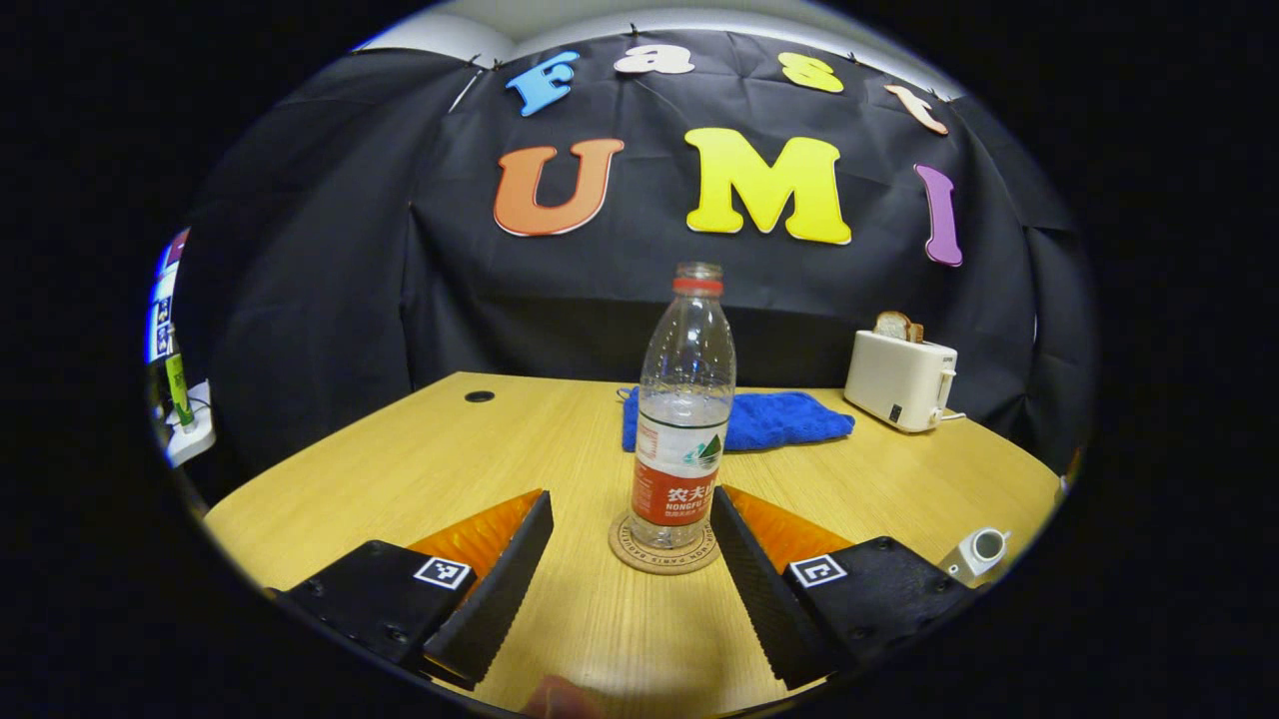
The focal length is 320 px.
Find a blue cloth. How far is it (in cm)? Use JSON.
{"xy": [779, 417], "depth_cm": 37.5}
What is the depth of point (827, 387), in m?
0.613
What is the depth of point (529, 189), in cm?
56.7
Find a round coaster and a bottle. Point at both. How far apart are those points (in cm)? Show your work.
Round coaster: pixel (681, 560), depth ≈ 17.4 cm
Bottle: pixel (690, 358), depth ≈ 16.1 cm
Difference in the image plane ≈ 15.1 cm
Depth difference = 17.4 - 16.1 = 1.3 cm
Total distance = sqrt(difference in the image plane^2 + depth difference^2) = sqrt(15.1^2 + 1.3^2) = 15.2 cm
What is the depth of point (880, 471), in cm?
26.7
